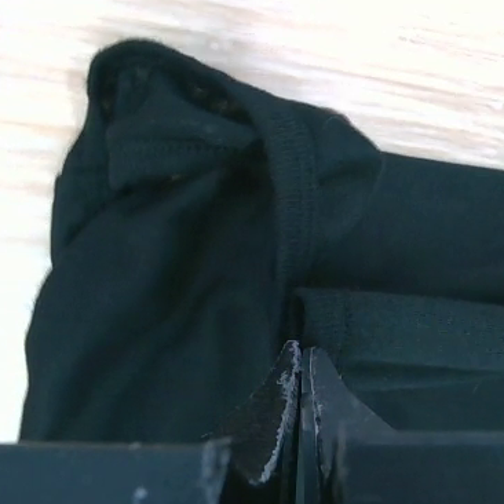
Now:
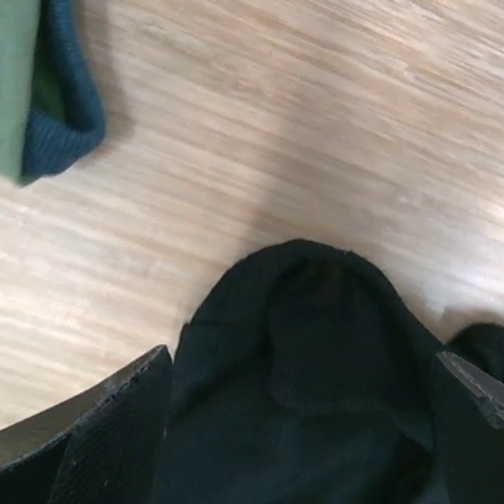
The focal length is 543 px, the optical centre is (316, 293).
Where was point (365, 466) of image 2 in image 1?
[254, 280]
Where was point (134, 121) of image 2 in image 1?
out of view
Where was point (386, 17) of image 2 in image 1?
out of view
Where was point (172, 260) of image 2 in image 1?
[42, 133]
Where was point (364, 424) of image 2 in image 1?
[240, 240]
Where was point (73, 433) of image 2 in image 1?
on the gripper
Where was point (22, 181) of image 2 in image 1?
out of view
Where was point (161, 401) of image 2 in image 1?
on the gripper
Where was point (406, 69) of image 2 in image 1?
out of view
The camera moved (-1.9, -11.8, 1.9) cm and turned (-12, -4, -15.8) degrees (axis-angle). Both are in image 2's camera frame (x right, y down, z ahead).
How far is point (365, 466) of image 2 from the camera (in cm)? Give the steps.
Same point in image 1: (254, 280)
Lens distortion: small
Without the rotation = (254, 280) rotated by (12, 4, 15.8) degrees = (312, 154)
Disparity in y = 154 - 466 = -312 px
Pixels from centre = 154 - 293 = -139 px
Depth = (focal length · move down - pixels from centre · move ahead) / disparity = (543 · (-11.8) - (-139) · 1.9) / (-312) = (-6407.4 - (-264.1)) / (-312) = -6143.3 / (-312) = 19.7 cm
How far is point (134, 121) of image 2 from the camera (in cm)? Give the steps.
Same point in image 1: out of view, so can't triangulate
Depth by eye ≈ 16.1 cm
